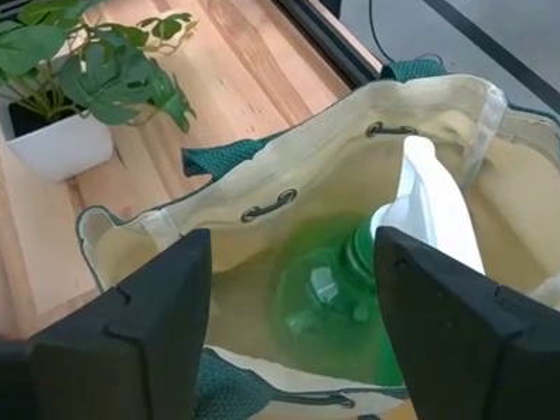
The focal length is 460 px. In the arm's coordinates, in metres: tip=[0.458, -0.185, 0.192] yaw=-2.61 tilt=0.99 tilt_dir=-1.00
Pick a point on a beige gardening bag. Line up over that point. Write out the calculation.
Beige gardening bag: pixel (454, 139)
Where the gripper would land: (293, 398)
Gap right in the picture ≈ 0.085 m
Gap up in the picture ≈ 0.096 m
Picture right, in the arm's axes = (cos(yaw), sin(yaw)) = (cos(-2.61), sin(-2.61)) = (-0.862, -0.507)
Picture up, in the arm's axes = (-sin(yaw), cos(yaw)) = (0.507, -0.862)
Move = gap right × picture right + gap up × picture up = 0.085 × (-0.862, -0.507) + 0.096 × (0.507, -0.862) = (-0.025, -0.126) m
Goal = tip + move = (0.458, -0.185) + (-0.025, -0.126) = (0.433, -0.311) m
Distance to move = √((-0.025)² + (-0.126)²) = 0.128 m
Lined up before the move (within 0.02 m)? 0.128 ≥ 0.02, so no
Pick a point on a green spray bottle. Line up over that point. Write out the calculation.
Green spray bottle: pixel (334, 293)
Where the gripper would land: (293, 398)
Gap right in the picture ≈ 0.022 m
Gap up in the picture ≈ 0.036 m
Picture right, in the arm's axes = (cos(yaw), sin(yaw)) = (cos(-2.61), sin(-2.61)) = (-0.862, -0.507)
Picture up, in the arm's axes = (-sin(yaw), cos(yaw)) = (0.507, -0.862)
Move = gap right × picture right + gap up × picture up = 0.022 × (-0.862, -0.507) + 0.036 × (0.507, -0.862) = (-0.001, -0.042) m
Goal = tip + move = (0.458, -0.185) + (-0.001, -0.042) = (0.457, -0.227) m
Distance to move = √((-0.001)² + (-0.042)²) = 0.042 m
Lined up before the move (within 0.02 m)? 0.042 ≥ 0.02, so no
